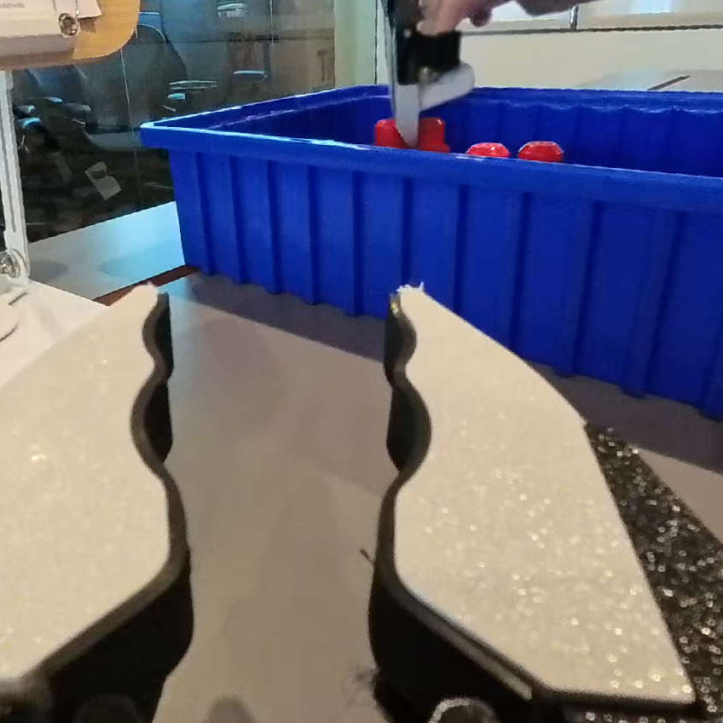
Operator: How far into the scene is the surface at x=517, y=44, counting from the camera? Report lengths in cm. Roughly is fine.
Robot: Around 407 cm.
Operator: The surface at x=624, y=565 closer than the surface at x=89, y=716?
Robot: No.
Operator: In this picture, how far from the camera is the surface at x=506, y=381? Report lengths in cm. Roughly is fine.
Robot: Around 11 cm.
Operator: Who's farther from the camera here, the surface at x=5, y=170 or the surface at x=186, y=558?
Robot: The surface at x=5, y=170.
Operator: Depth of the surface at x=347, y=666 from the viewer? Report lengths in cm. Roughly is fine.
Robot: Around 20 cm.
